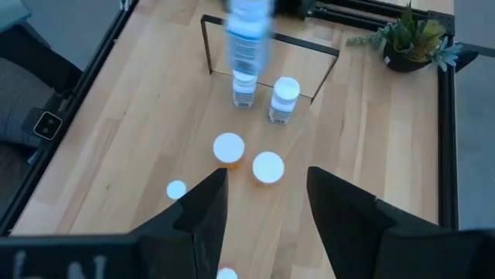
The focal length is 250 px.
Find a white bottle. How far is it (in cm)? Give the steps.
Location: (284, 96)
Edge pixels: (271, 98), (295, 103)
Apparent size = √((295 - 271)² + (103 - 98)²) = 25 px
Real size ≈ 3.8 cm
Depth = focal length × real size / apparent size = 250 × 3.8 / 25 = 38.0 cm
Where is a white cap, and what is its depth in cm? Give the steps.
Location: (229, 142)
Edge pixels: (213, 148), (244, 148)
Apparent size = 244 - 213 = 31 px
Real size ≈ 4.4 cm
Depth = focal length × real size / apparent size = 250 × 4.4 / 31 = 35.5 cm
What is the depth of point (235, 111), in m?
0.453
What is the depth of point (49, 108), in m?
0.455
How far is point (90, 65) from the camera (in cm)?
53.2
